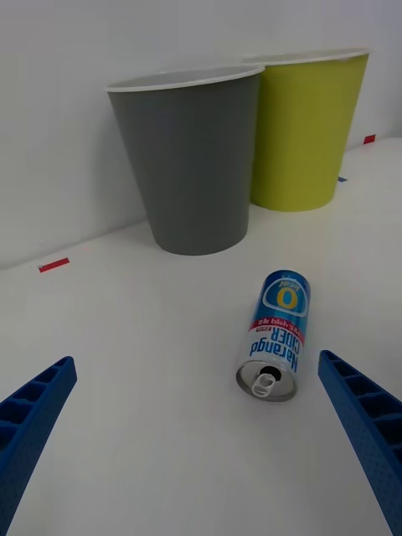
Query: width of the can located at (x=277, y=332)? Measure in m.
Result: About 0.050 m
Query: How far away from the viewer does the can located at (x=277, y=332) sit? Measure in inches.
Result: About 11.1 in
